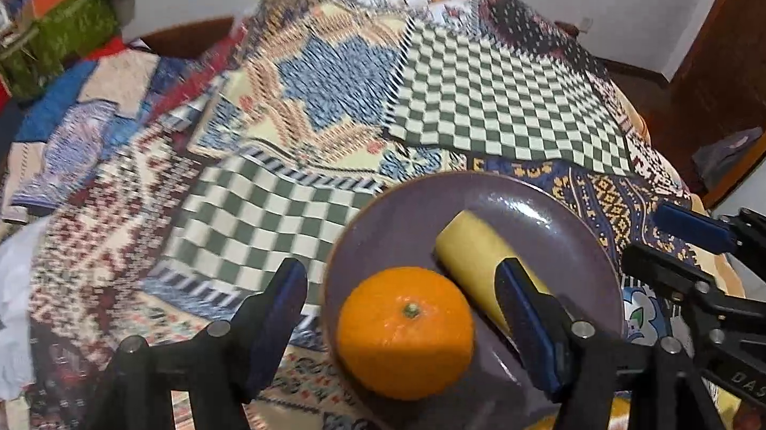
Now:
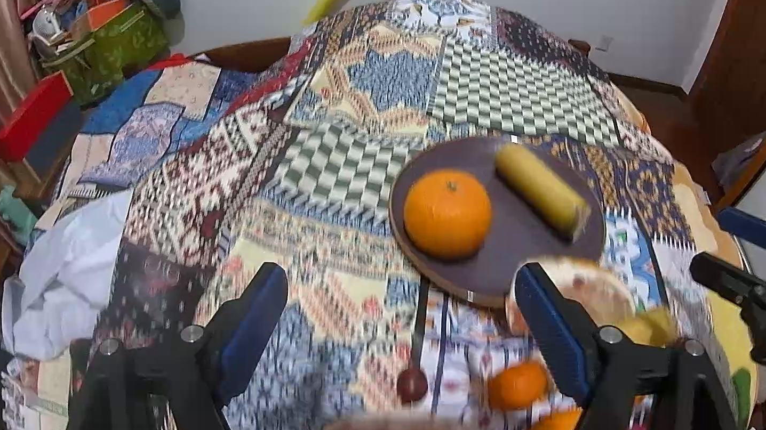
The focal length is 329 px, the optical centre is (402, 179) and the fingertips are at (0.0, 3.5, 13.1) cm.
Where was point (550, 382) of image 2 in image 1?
out of view
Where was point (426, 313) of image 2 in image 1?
out of view
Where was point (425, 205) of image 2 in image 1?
[371, 339]
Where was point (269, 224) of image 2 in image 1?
[159, 328]
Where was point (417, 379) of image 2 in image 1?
out of view
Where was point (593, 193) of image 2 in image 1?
[607, 256]
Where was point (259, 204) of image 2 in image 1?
[144, 299]
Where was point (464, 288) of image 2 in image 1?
out of view
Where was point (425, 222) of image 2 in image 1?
[372, 362]
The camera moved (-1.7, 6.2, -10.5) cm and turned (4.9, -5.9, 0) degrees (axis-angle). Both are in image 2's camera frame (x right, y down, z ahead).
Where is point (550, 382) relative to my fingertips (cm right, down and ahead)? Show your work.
Match in image 1: out of view, so can't triangulate
Depth by eye ≈ 15.9 cm
Right of the camera ≈ 9.2 cm
Down from the camera ≈ 12.6 cm
From the fingertips = (right, down, depth) − fingertips = (9.2, 12.6, 15.9) − (0.0, 3.5, 13.1) = (9.2, 9.1, 2.8) cm
Between the fingers? no
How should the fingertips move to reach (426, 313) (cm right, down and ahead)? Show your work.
Match in image 1: out of view, so can't triangulate
Depth by eye ≈ 21.5 cm
Right of the camera ≈ 1.7 cm
Down from the camera ≈ 9.4 cm
From the fingertips = (right, down, depth) − fingertips = (1.7, 9.4, 21.5) − (0.0, 3.5, 13.1) = (1.7, 5.9, 8.4) cm
Between the fingers? no
